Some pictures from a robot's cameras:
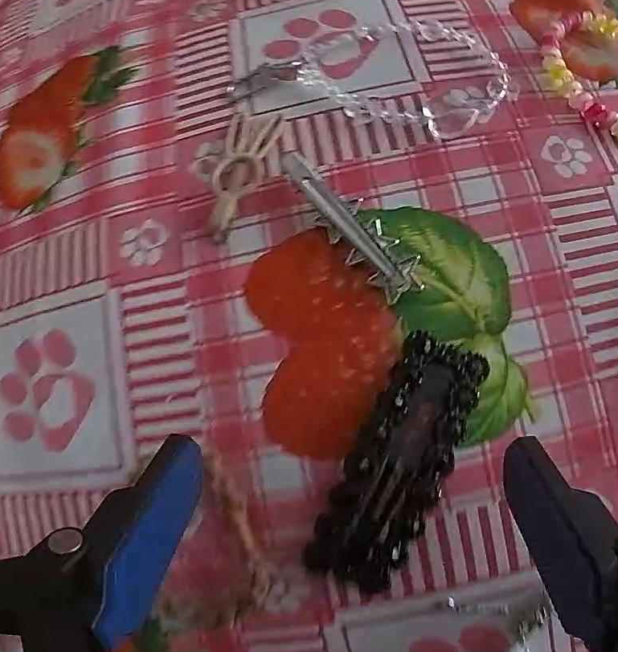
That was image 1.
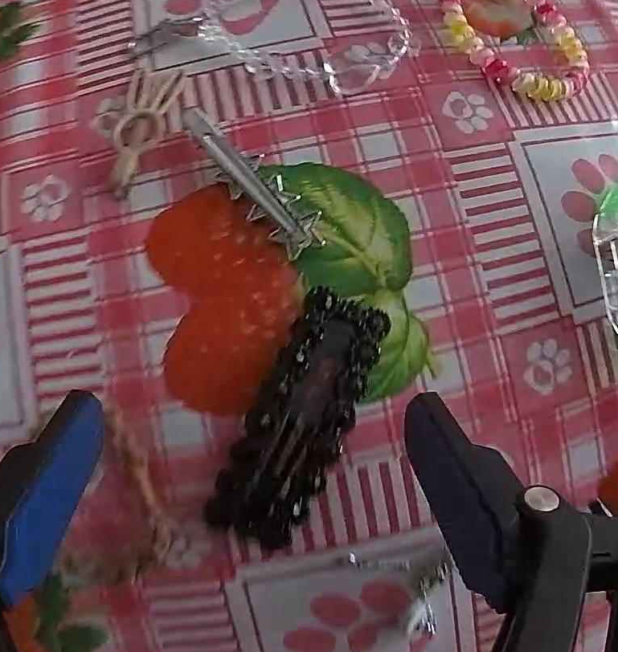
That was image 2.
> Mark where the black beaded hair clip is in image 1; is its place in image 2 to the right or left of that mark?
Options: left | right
left
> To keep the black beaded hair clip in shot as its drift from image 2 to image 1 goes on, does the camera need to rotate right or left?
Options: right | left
right
